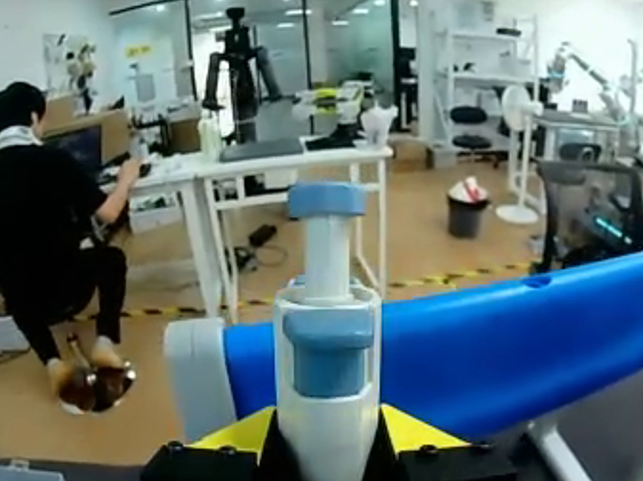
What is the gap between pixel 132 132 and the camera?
3348mm

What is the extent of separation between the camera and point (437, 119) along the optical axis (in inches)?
174.49

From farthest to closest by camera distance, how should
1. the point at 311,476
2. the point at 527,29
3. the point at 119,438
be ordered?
the point at 527,29, the point at 119,438, the point at 311,476

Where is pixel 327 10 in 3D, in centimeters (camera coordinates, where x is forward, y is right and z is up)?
(496.9, 7.3, 319.0)

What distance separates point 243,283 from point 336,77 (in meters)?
4.087

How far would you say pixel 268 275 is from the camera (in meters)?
2.268

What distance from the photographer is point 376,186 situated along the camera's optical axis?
1673 mm

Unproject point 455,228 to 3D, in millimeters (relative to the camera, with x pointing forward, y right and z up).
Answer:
(2519, 860, 84)

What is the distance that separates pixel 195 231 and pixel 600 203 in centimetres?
152.2

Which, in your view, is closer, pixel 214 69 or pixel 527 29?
pixel 214 69

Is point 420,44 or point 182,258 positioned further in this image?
point 420,44

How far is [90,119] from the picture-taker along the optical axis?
2778mm

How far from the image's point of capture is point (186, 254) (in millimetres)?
2567

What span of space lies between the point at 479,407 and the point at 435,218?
2790mm

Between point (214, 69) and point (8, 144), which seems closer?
point (8, 144)

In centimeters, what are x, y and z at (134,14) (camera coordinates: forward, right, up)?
(455.1, -258.1, 316.3)

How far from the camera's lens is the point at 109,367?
1.455 meters

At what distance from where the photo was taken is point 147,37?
15.493 ft

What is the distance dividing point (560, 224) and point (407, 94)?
4.823 meters

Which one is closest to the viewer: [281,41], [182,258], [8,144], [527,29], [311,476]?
[311,476]

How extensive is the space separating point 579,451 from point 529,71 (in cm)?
489.1

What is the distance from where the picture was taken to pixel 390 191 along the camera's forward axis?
3.407 metres

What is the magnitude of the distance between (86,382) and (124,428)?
28.0cm
